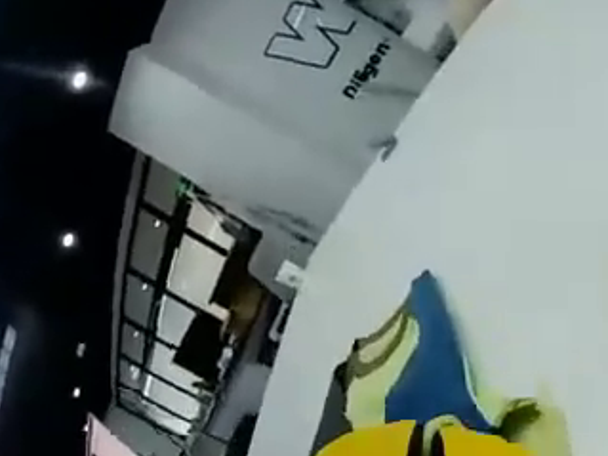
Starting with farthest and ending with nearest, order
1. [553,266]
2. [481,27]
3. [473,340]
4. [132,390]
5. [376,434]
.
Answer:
[132,390]
[481,27]
[473,340]
[553,266]
[376,434]

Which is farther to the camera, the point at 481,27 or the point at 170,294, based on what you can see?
the point at 170,294

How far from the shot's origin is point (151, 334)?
5009 mm

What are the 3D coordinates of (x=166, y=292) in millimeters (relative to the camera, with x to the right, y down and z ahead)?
(-1661, 735, 4568)

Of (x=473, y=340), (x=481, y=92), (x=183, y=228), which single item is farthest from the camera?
(x=183, y=228)

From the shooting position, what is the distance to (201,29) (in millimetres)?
2675

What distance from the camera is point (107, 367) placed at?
17.002ft

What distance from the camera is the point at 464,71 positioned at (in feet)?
2.27

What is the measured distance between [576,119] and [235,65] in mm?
2817

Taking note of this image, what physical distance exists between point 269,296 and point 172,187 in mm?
1847

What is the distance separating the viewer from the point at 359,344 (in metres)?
0.44

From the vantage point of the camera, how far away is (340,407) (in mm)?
414

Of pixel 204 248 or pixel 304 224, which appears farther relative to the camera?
pixel 204 248

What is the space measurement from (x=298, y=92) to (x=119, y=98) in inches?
56.10

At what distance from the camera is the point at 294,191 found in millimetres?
2827

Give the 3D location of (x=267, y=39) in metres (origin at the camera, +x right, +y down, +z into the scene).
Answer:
(-0.316, -1.311, 2.622)

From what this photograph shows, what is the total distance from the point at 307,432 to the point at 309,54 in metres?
2.57

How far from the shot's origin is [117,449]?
0.76 m

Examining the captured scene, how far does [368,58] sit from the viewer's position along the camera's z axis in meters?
2.54

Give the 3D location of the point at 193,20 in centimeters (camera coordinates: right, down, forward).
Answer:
(-90.6, -151.0, 264.9)

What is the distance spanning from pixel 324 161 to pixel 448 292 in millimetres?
2418

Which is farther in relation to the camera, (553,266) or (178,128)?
(178,128)

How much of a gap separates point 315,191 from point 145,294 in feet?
9.77
